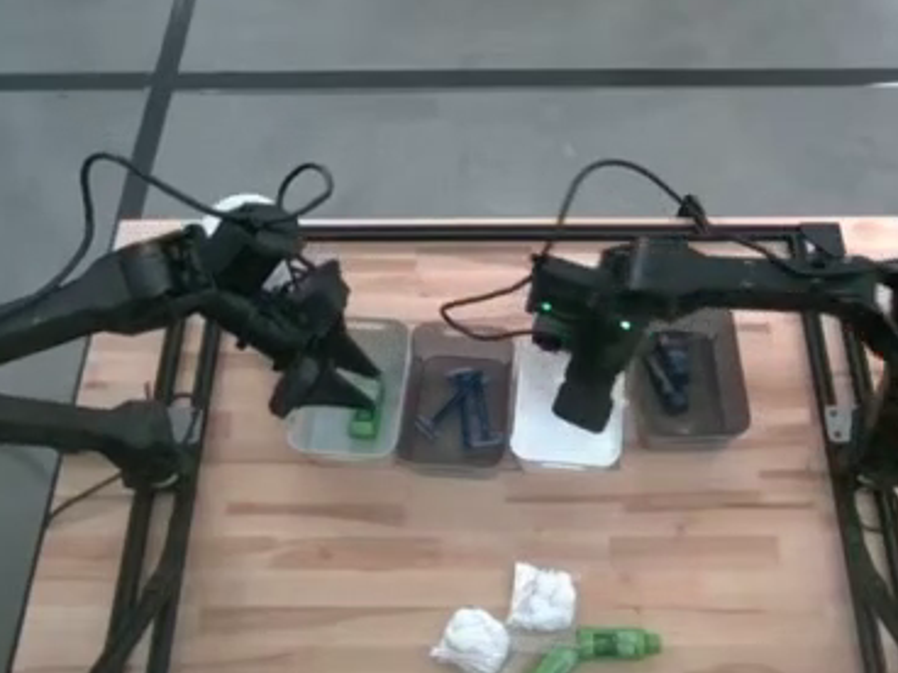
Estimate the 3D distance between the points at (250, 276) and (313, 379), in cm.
11.0
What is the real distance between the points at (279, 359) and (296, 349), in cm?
2.3
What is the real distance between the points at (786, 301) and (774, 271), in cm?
2.9
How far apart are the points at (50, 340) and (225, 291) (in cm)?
15.4
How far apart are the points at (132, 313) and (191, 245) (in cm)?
8.0
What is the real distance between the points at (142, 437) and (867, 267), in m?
0.776
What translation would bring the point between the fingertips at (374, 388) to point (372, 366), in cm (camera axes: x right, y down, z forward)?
-0.5, -2.3, 1.8
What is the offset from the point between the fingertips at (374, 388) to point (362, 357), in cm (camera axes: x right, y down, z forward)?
-1.5, -3.3, 1.3
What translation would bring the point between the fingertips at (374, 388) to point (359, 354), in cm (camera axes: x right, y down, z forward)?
-1.8, -3.6, 1.2
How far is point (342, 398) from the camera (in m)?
0.780
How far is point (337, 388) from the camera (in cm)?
77.2
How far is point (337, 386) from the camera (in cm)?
77.0
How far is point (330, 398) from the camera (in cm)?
77.6
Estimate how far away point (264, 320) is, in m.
0.749
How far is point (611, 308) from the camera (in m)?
0.758
